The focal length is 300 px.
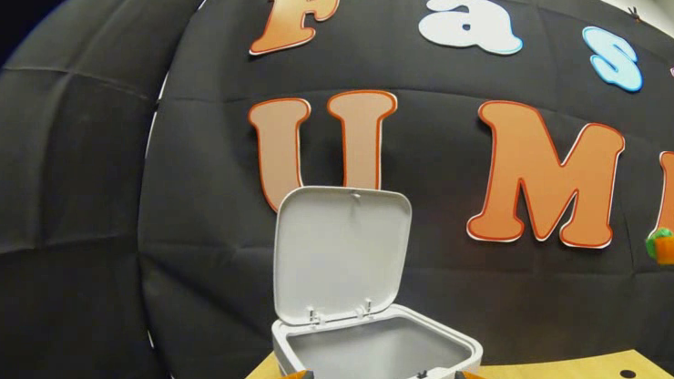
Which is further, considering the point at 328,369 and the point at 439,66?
the point at 439,66

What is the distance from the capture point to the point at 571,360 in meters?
0.47

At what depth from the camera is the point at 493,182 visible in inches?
20.09

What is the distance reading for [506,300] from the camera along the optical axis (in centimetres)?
50.8

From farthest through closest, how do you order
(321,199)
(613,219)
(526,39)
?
(526,39)
(613,219)
(321,199)

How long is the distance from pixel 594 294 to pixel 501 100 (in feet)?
1.86

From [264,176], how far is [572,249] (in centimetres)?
72.0

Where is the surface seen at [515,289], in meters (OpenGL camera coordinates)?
(0.380, -0.233, -0.504)

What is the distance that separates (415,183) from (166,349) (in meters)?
0.84

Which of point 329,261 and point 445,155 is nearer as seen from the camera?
point 329,261

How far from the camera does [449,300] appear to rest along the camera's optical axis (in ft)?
1.77

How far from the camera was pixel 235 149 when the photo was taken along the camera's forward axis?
26.35 inches

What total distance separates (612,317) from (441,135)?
0.70m

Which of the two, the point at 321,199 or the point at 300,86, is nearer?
the point at 321,199

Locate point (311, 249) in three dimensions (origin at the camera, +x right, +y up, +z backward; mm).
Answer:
(-34, -84, -360)

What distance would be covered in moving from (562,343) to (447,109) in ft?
2.30

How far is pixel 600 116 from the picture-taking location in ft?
1.48

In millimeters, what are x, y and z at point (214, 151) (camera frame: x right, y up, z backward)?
(-300, 114, -668)

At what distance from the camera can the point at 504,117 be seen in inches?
19.57

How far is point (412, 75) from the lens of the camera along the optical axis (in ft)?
1.85

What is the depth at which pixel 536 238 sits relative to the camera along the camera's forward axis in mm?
494

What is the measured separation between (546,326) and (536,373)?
0.510ft

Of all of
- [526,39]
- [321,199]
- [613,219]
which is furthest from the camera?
[526,39]
